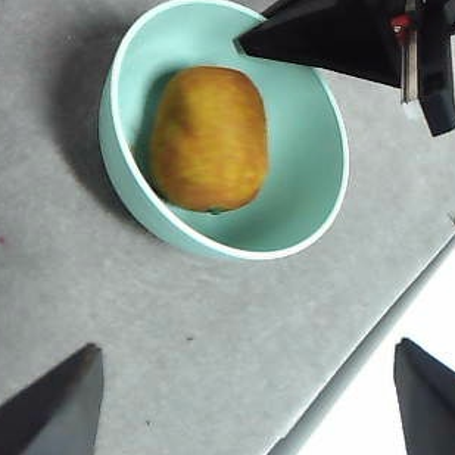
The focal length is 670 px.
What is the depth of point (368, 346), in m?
0.36
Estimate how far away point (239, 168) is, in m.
0.30
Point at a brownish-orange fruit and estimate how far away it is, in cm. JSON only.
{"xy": [208, 136], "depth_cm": 29.1}
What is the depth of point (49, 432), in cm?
9.5
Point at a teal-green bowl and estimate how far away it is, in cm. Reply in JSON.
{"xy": [183, 33], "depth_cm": 31.6}
